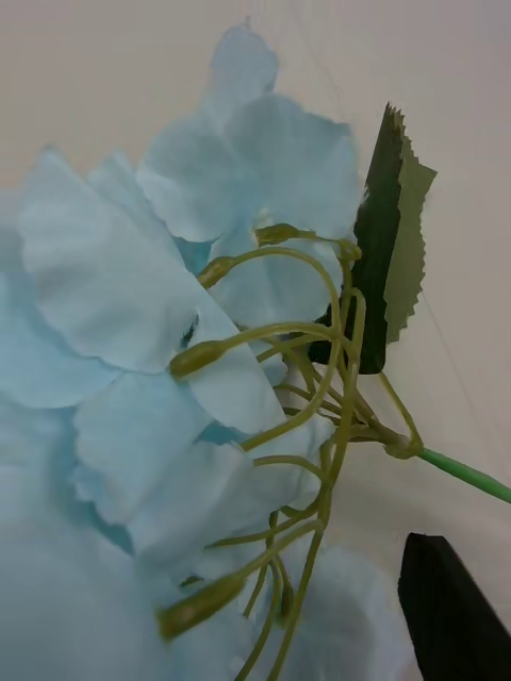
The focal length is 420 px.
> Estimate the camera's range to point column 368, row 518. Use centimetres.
Approximately 13.7 centimetres.
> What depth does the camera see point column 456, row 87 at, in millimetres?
Approximately 227 millimetres.
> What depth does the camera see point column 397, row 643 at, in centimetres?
Approximately 12.6 centimetres.
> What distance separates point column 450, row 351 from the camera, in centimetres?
Approximately 16.7 centimetres.
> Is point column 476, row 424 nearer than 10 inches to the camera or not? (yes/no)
Yes.
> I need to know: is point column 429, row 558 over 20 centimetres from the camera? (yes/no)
No.
